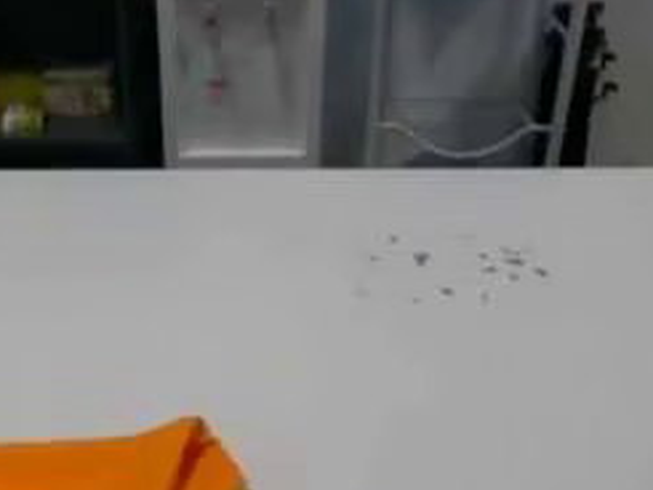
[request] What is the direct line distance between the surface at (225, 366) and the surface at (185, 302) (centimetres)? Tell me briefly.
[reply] About 7cm apart.
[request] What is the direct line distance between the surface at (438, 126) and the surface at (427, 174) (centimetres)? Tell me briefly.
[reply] About 135cm apart.
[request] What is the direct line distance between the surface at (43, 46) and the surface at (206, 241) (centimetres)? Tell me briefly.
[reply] About 151cm apart.
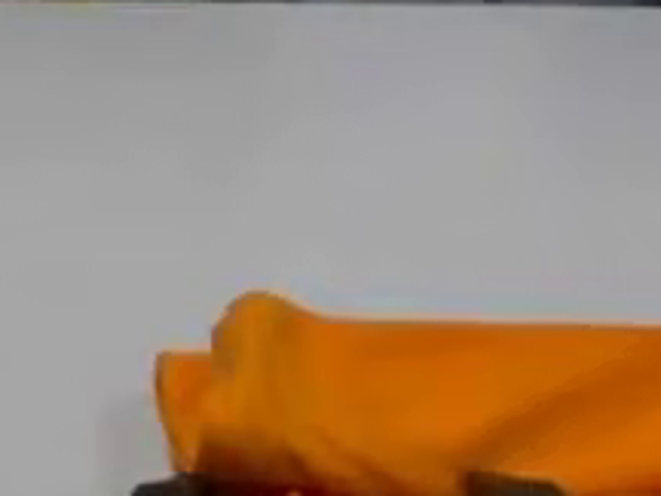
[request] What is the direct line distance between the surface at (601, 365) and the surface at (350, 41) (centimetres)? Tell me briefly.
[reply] About 34cm apart.
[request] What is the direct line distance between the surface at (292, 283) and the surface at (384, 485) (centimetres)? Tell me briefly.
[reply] About 9cm apart.
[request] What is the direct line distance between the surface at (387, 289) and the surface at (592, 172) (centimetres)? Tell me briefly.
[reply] About 14cm apart.
